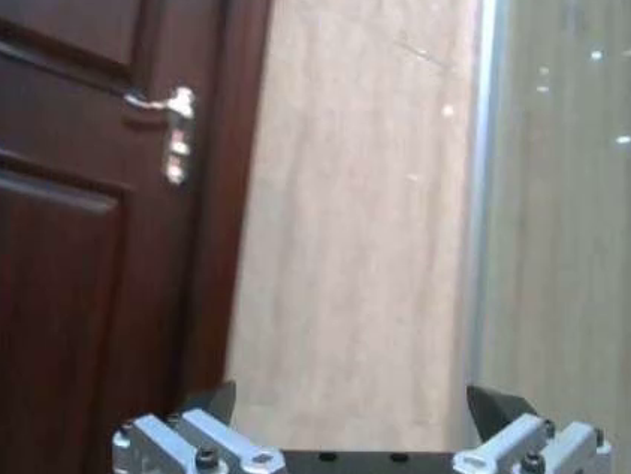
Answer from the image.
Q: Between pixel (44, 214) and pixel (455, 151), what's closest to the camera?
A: Pixel (44, 214).
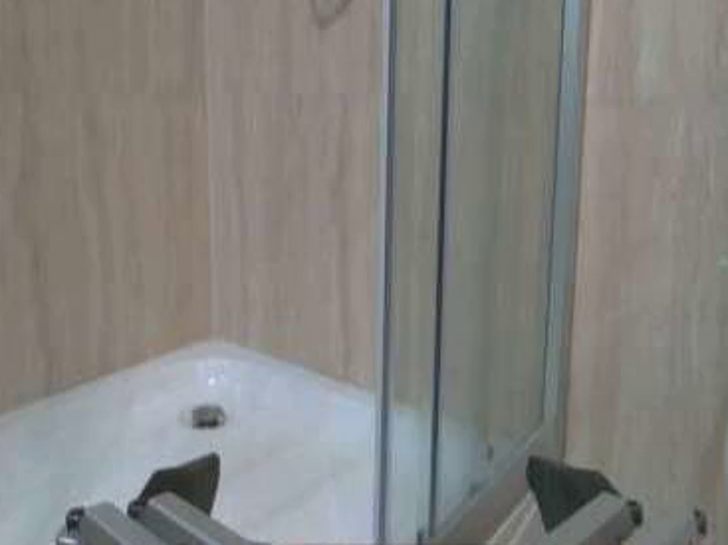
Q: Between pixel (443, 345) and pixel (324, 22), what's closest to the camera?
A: Pixel (443, 345).
